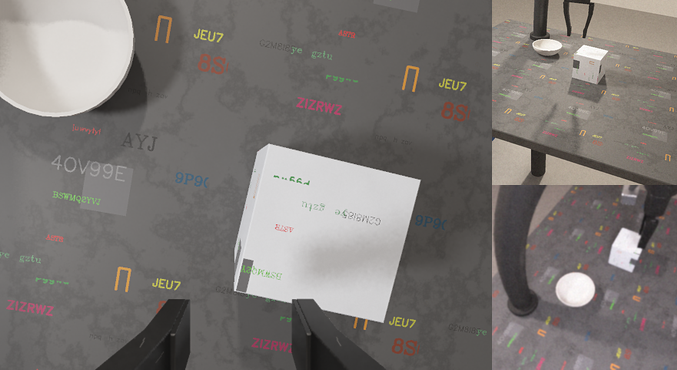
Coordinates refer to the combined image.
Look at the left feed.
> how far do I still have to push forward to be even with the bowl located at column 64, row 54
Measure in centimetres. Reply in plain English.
The forward offset of the bowl located at column 64, row 54 from the gripper's fingertips along the gripper's pointing direction is 13.9 cm.
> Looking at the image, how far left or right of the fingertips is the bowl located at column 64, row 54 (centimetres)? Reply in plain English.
Lining my fingers up with the bowl located at column 64, row 54 takes a sideways move of 14.9 cm to the left.
